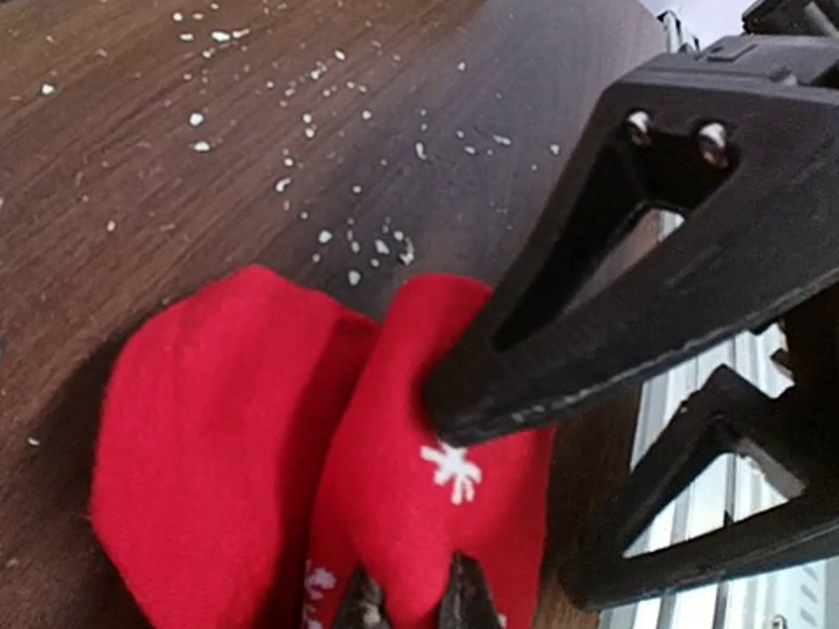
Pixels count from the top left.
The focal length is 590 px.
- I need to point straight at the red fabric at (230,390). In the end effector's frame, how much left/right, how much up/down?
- Move 3.3 centimetres to the left and 2.7 centimetres up.
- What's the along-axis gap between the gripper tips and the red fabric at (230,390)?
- Roughly 2.0 centimetres.
